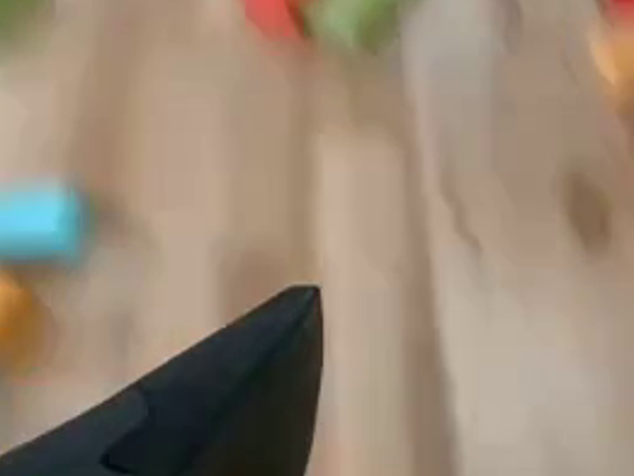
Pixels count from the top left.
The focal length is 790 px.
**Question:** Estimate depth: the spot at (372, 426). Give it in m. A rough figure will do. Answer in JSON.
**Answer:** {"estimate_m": 0.29}

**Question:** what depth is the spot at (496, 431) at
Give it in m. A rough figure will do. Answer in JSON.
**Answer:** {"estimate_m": 0.27}

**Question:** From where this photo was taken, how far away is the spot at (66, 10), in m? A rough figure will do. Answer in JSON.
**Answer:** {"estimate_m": 0.43}

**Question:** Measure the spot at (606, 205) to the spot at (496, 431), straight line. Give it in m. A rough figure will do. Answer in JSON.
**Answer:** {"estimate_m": 0.10}

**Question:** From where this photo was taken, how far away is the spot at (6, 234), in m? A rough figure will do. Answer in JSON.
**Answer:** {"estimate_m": 0.35}

